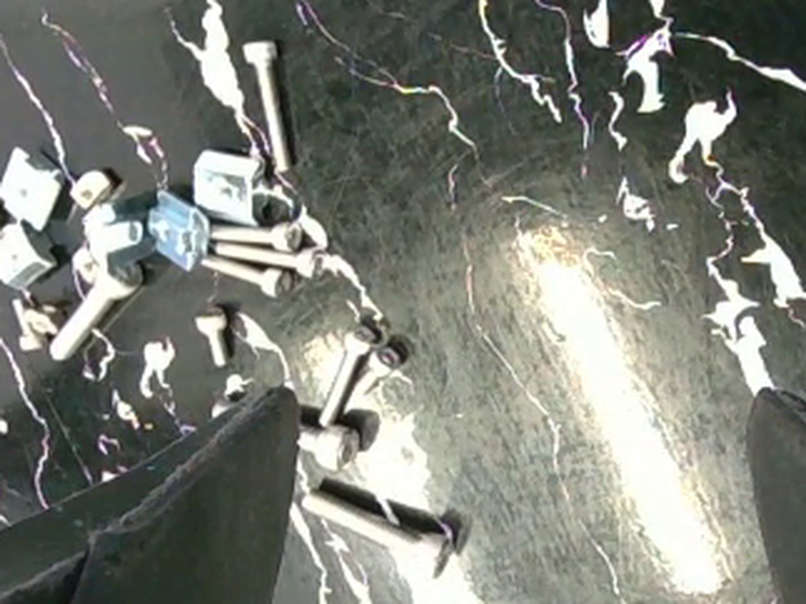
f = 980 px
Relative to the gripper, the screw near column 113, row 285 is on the left.
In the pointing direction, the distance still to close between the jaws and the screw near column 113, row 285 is 4 inches.
